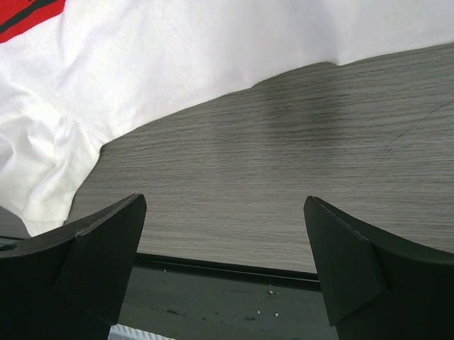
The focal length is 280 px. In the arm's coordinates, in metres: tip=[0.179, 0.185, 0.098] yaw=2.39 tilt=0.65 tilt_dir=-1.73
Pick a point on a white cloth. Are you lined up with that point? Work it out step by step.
White cloth: at (106, 67)
Going straight down, the gripper lands at: (266, 158)
Offset right in the picture ≈ -0.150 m
Offset up in the picture ≈ 0.069 m
Picture right, in the arm's axes = (cos(yaw), sin(yaw)) = (cos(2.39), sin(2.39)) = (-0.731, 0.683)
Picture up, in the arm's axes = (-sin(yaw), cos(yaw)) = (-0.683, -0.731)
Move = offset right · picture right + offset up · picture up = -0.150 · (-0.731, 0.683) + 0.069 · (-0.683, -0.731) = (0.063, -0.153) m
Goal = tip + move = (0.179, 0.185) + (0.063, -0.153) = (0.242, 0.032) m
Distance to move = √(0.063² + (-0.153)²) = 0.165 m
Lined up (within 0.02 m)? 0.165 ≥ 0.02, so no
